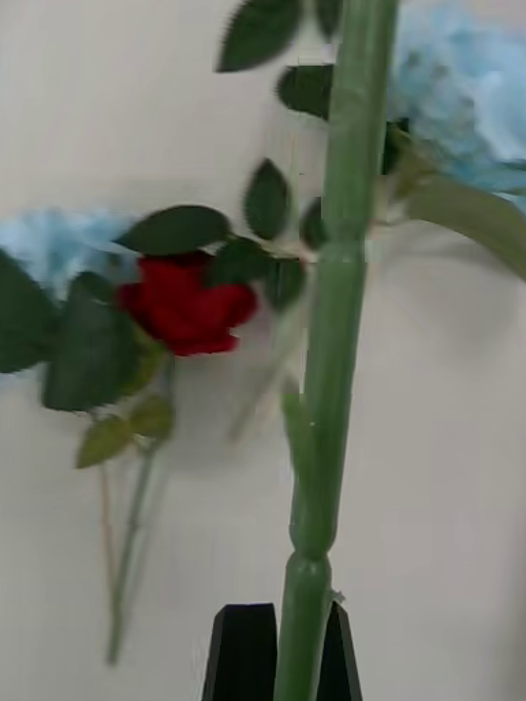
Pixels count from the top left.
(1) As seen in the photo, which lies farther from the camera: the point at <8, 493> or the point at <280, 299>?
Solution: the point at <8, 493>
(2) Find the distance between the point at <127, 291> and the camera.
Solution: 35.2 centimetres
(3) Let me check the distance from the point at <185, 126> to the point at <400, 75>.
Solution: 17.4 centimetres
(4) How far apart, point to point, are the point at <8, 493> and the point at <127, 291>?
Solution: 22.7 centimetres
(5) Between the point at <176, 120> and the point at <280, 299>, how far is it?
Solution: 17.8 centimetres
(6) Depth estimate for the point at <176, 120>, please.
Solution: 40.9 centimetres
